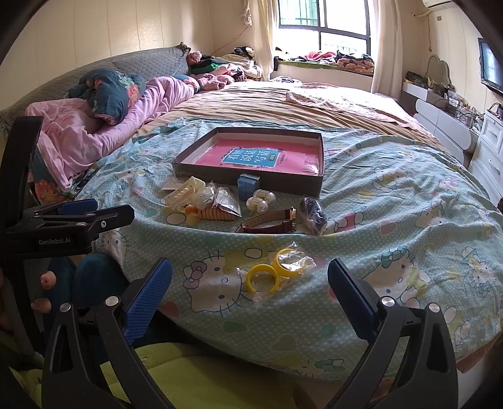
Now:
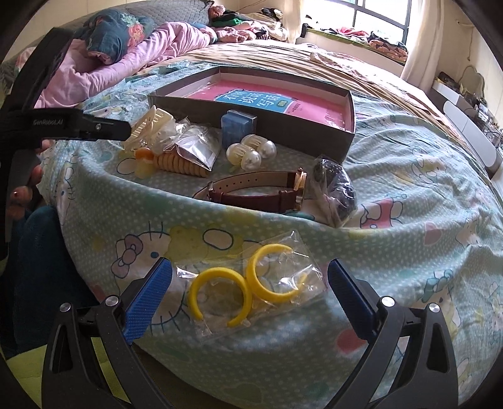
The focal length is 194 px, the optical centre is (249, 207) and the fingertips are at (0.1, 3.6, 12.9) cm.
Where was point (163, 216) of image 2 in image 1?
[218, 246]
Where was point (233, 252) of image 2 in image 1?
[263, 258]
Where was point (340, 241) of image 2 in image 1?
[320, 242]
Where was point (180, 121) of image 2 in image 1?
[209, 184]
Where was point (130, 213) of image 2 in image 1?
[193, 248]
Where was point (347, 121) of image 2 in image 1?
[320, 163]
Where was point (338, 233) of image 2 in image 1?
[318, 238]
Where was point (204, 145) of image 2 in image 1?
[232, 201]
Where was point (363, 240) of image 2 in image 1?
[334, 239]
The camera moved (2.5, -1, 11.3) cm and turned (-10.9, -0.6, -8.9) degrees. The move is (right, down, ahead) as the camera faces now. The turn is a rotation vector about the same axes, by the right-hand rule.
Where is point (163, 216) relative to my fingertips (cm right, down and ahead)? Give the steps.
Same point in image 1: (218, 246)
Lens distortion: too large to triangulate
Depth ≈ 13.6 cm
Right of the camera ≈ -6.5 cm
Down from the camera ≈ 0.7 cm
Offset = (right, down, depth) - fingertips = (-6.5, 0.7, 13.6) - (0.1, 3.6, 12.9) = (-6.6, -2.9, 0.7) cm
Between the fingers? no
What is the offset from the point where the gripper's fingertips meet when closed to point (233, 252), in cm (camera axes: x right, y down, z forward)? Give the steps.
Same point in image 1: (263, 258)
Lens distortion: small
Corrected for the turn = (263, 258) rotated by (10.9, 0.6, 8.9) degrees = (260, 222)
Shift in y = 222 - 252 = -30 px
Pixels from centre = 222 - 207 = 15 px
Depth = (focal length * move down - pixels from centre * move ahead) / shift = (194 * (-1) - 15 * 11.3) / (-30) = (-194 - 169.5) / (-30) = -363.5 / (-30) = 12.1 cm
Right of the camera = (x - centre x) * depth / focal length = (233 - 249) * 12.1 / 194 = -1.0 cm
Down from the camera = (y - centre y) * depth / focal length = (252 - 207) * 12.1 / 194 = 2.8 cm
Offset = (right, down, depth) - fingertips = (-1.0, 2.8, 12.1) - (0.1, 3.6, 12.9) = (-1.1, -0.8, -0.8) cm
Between the fingers? yes
